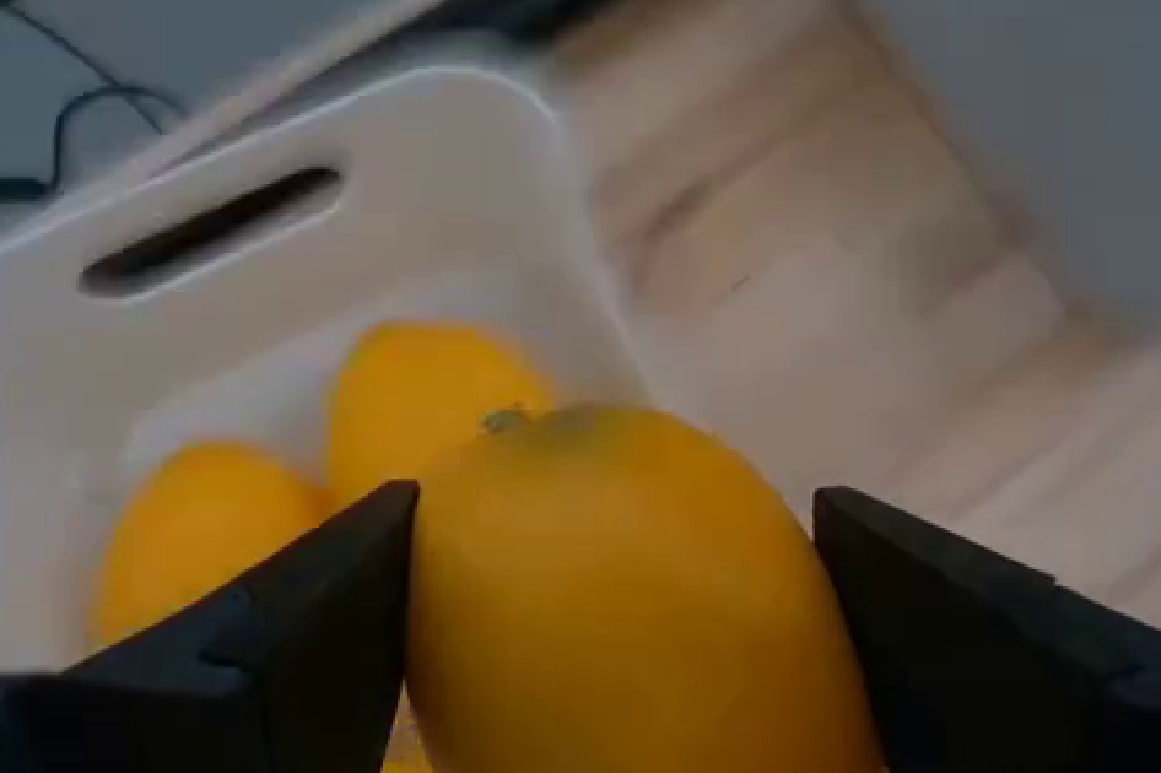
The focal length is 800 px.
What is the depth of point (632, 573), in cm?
8.3
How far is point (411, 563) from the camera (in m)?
0.09
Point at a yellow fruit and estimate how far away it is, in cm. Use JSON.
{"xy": [634, 673], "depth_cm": 8.1}
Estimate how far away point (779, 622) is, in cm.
8.5
